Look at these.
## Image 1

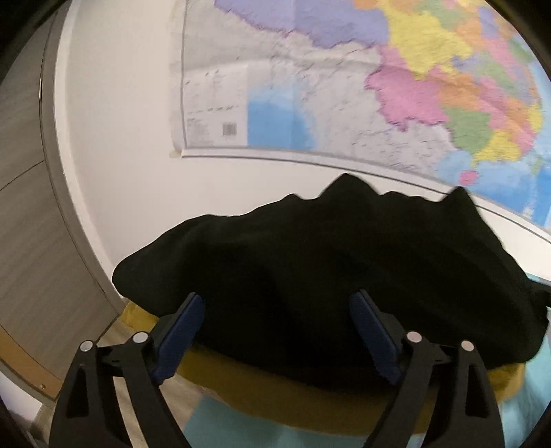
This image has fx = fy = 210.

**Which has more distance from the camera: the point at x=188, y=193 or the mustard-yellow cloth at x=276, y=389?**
The point at x=188, y=193.

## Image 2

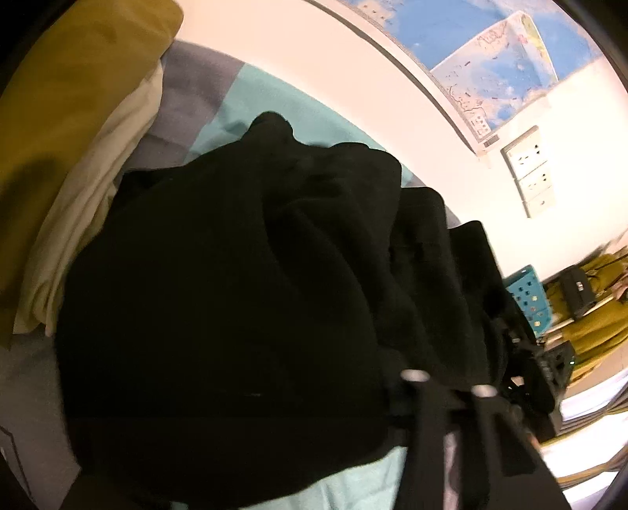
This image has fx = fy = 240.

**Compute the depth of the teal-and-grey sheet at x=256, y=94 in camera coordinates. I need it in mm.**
191 millimeters.

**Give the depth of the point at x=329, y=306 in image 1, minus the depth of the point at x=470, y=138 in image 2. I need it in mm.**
-127 millimeters.

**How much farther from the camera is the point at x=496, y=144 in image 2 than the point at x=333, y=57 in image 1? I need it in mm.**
47 millimeters.

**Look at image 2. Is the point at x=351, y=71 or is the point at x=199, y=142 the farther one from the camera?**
The point at x=351, y=71.

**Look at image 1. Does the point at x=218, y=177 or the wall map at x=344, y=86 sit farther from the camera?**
The point at x=218, y=177.

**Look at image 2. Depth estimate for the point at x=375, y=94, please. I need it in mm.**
213 millimeters.

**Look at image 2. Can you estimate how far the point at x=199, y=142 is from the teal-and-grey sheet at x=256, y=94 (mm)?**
93 millimeters.

